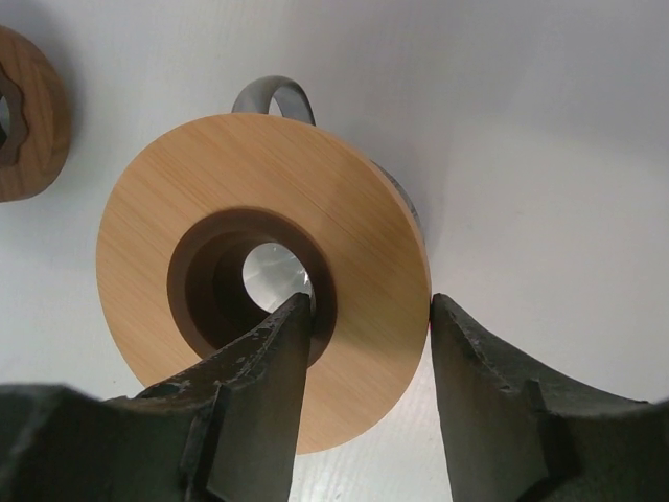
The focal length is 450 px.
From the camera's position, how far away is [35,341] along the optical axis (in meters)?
0.33

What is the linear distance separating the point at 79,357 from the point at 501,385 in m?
0.33

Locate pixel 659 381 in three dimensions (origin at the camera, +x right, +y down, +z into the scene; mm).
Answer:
(173, 70, 223)

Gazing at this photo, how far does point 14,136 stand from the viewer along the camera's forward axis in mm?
266

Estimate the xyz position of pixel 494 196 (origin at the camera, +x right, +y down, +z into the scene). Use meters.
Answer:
(0.083, -0.029, 0.227)

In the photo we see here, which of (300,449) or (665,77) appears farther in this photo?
(665,77)

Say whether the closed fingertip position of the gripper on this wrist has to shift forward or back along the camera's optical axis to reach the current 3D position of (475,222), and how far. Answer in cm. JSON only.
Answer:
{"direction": "forward", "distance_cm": 8.4}

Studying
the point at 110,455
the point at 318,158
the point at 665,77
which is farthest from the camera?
the point at 665,77

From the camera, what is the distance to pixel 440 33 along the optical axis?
0.716 ft

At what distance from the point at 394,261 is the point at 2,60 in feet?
0.84

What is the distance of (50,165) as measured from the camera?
0.27 m

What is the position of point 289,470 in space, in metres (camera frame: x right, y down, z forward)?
(-0.010, 0.051, 0.107)

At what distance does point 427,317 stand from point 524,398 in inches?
2.95

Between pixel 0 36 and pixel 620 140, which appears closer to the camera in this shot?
pixel 620 140

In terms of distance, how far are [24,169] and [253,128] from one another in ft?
0.66

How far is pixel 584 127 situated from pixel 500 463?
19.6 cm

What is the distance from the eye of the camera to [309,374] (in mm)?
154

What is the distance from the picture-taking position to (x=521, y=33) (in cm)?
20.8

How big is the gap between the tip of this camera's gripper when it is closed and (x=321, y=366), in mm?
27

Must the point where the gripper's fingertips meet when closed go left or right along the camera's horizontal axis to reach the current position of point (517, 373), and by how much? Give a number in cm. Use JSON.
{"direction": "right", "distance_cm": 2.1}

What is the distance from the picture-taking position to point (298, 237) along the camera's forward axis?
0.475ft

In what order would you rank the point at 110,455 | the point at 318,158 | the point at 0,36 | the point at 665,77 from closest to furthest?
the point at 110,455
the point at 318,158
the point at 665,77
the point at 0,36

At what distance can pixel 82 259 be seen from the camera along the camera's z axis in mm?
307

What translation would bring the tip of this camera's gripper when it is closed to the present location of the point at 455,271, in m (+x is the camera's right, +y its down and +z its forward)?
(0.054, -0.006, 0.092)

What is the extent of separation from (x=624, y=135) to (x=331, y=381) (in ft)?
0.59

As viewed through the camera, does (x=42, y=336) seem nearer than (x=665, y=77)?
No

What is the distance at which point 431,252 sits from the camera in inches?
9.56
